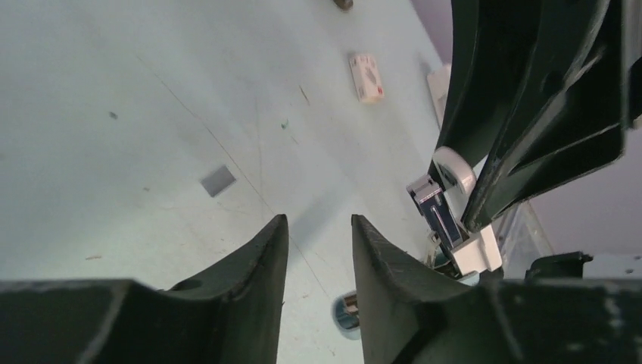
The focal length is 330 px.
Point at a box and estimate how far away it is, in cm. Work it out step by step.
Location: (366, 77)
Endpoints: (359, 53), (373, 102)
Apparent size = sqrt((373 - 359)^2 + (102 - 53)^2) = 51 px
Physical size ≈ 6.0 cm
Depth = focal length * physical size / apparent size = 330 * 6.0 / 51 = 38.8 cm
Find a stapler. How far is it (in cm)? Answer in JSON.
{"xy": [479, 249], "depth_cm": 20.0}
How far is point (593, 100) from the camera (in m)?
0.143
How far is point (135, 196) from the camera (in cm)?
22.3
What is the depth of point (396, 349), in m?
0.060
